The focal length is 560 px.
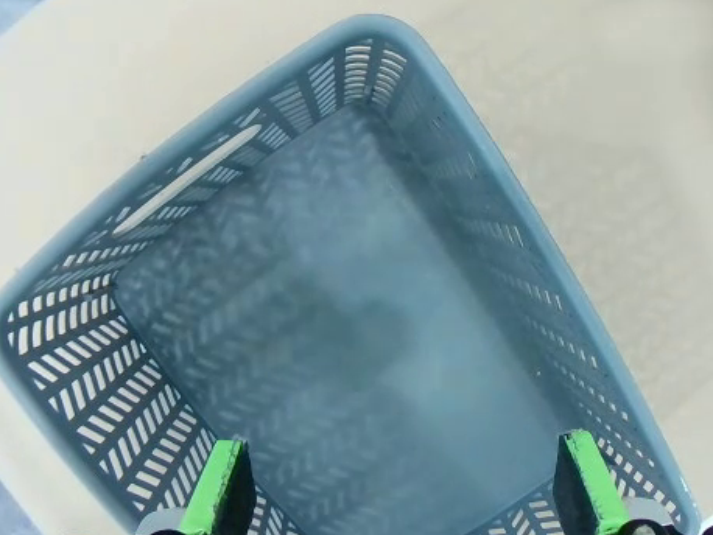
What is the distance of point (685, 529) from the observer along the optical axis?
9.19 inches

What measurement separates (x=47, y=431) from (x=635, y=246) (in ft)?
1.155

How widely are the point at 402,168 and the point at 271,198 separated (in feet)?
0.256

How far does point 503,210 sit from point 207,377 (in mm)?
214

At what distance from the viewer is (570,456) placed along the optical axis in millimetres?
121

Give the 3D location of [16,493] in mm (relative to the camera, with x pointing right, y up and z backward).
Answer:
(-266, -173, -356)

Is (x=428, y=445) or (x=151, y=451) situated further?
(x=428, y=445)

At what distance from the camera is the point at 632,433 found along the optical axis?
0.236 meters

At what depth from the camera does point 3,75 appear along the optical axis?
311 millimetres

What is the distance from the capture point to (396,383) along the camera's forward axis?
0.344 m

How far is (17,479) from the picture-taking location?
35.4 centimetres

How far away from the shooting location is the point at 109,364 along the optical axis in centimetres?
28.8

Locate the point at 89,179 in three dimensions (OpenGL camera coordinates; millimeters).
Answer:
(-168, 55, -324)

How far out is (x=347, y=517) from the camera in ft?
1.172

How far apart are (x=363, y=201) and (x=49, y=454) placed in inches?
11.33

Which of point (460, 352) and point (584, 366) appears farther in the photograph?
point (460, 352)

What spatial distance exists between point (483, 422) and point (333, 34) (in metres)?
0.259

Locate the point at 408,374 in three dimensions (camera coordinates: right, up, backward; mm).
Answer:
(32, -66, -343)

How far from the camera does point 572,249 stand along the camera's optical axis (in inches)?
13.23

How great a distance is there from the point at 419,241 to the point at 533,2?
0.550 ft

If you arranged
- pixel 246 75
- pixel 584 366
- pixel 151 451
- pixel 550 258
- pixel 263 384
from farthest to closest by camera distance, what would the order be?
pixel 263 384 → pixel 246 75 → pixel 151 451 → pixel 584 366 → pixel 550 258

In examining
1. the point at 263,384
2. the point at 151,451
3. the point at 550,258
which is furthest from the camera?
the point at 263,384

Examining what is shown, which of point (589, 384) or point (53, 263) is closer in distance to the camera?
point (53, 263)
